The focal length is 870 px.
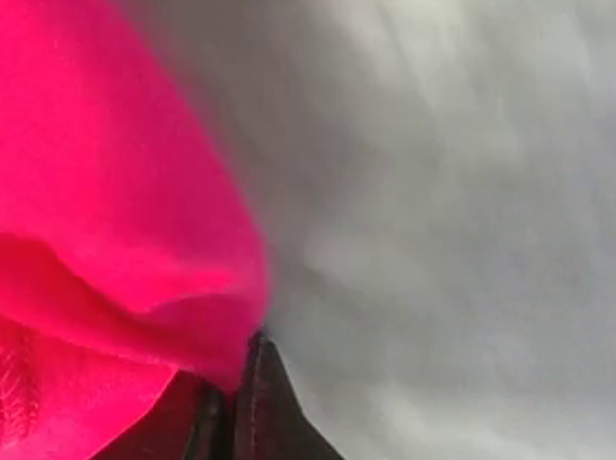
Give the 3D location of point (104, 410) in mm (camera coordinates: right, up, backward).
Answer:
(-36, -32, -148)

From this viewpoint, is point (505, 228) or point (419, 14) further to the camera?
point (505, 228)

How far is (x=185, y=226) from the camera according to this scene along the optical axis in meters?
0.12

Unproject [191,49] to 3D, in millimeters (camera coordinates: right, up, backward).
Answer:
(-15, 23, -110)

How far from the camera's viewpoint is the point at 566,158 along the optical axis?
11.5 cm

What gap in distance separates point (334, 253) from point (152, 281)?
0.03m

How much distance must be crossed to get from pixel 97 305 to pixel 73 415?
2.8 cm

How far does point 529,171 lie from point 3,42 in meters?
0.07

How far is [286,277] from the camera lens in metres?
0.14

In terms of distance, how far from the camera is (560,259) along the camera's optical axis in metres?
0.13

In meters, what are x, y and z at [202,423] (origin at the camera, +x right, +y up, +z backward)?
(-0.013, -0.024, -0.104)

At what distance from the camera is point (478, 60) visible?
106 millimetres

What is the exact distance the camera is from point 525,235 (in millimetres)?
125

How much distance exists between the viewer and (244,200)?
12.6cm

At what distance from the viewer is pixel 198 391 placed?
116mm

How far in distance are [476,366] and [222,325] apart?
0.04m

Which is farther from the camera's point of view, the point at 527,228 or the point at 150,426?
the point at 527,228

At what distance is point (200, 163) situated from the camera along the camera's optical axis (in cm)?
11.8

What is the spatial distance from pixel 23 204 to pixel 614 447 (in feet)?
0.37
